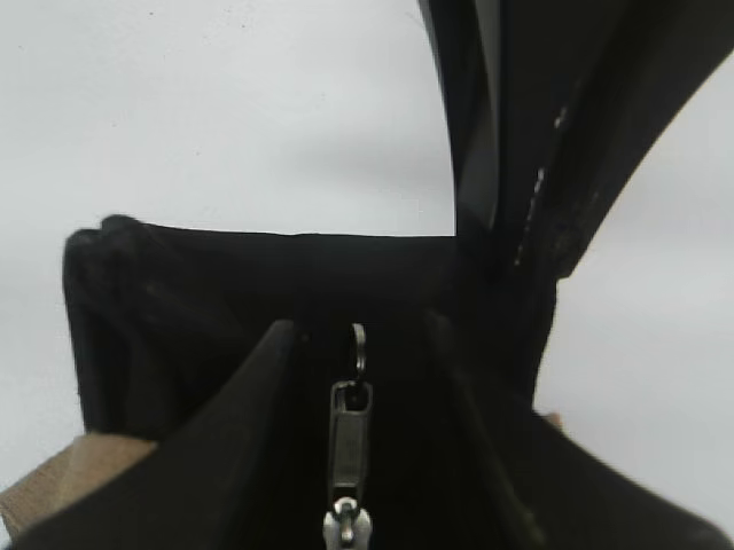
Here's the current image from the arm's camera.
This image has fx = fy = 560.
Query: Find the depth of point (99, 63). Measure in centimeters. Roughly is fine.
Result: ~29cm
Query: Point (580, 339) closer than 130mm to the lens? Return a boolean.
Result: false
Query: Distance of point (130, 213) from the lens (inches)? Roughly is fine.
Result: ~11in
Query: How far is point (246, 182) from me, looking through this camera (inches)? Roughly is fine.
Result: ~12in
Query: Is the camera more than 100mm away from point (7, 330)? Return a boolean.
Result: true
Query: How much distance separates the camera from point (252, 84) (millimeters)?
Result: ~299mm
